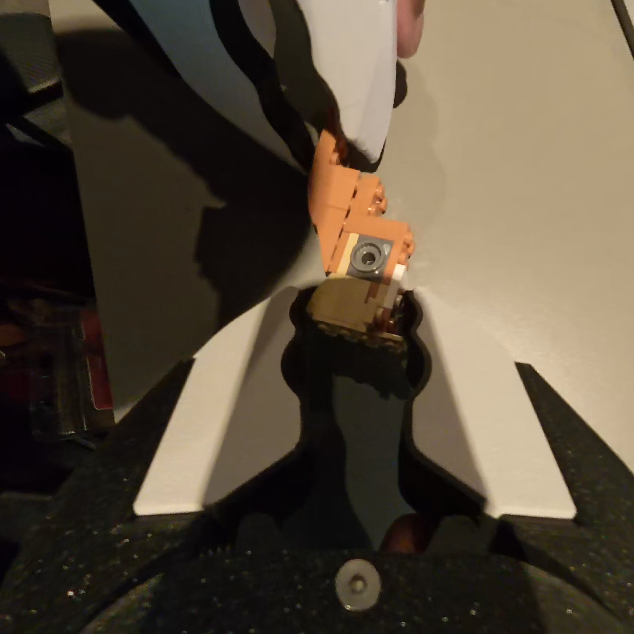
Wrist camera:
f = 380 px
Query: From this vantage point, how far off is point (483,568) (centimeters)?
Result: 4.9cm
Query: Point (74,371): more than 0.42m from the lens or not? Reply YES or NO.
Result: NO
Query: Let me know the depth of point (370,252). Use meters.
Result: 0.133m
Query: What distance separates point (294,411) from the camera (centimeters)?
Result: 8.0cm
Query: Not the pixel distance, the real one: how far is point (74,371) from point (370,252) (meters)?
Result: 0.155m
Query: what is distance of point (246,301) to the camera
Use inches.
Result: 6.5in
